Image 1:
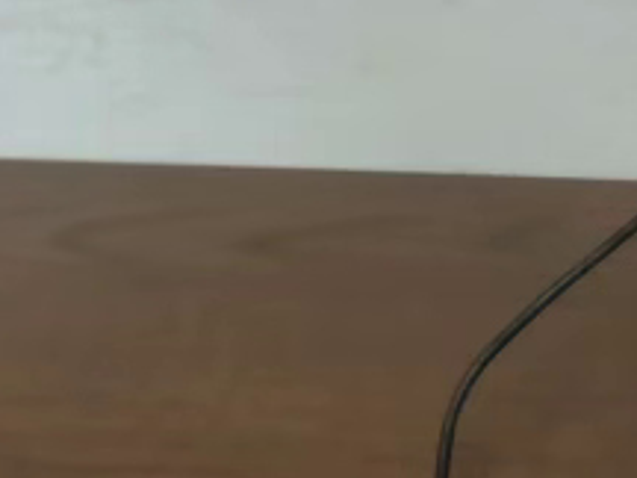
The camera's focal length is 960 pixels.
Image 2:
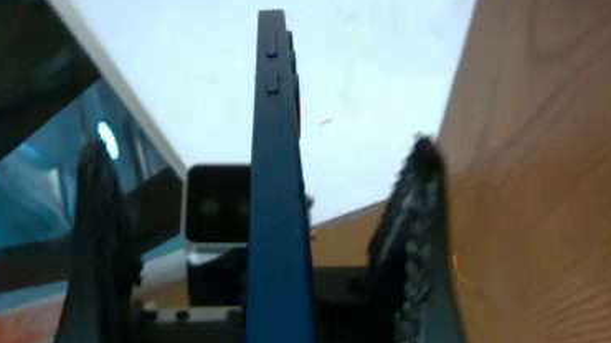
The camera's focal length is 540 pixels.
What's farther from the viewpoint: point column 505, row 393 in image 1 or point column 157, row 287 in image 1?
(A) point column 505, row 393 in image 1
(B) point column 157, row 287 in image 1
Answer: (B) point column 157, row 287 in image 1
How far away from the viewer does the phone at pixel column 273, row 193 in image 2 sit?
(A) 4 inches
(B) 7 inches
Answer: (A) 4 inches
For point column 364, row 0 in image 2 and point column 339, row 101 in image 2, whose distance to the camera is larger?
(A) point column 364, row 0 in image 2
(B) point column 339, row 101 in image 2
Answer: (B) point column 339, row 101 in image 2
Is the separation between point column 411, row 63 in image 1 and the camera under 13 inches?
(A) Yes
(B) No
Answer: (B) No
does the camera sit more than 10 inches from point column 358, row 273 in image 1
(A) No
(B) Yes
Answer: (B) Yes
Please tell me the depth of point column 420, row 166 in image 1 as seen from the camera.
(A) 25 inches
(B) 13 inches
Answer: (A) 25 inches
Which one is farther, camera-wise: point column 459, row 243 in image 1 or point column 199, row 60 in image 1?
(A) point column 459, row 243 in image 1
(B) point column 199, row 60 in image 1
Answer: (B) point column 199, row 60 in image 1
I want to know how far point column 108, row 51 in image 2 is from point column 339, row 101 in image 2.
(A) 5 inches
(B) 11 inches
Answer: (B) 11 inches
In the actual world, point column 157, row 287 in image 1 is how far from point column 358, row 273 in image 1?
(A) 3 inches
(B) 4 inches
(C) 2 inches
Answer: (B) 4 inches
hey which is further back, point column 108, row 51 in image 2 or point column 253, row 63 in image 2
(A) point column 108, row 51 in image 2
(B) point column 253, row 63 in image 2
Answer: (B) point column 253, row 63 in image 2
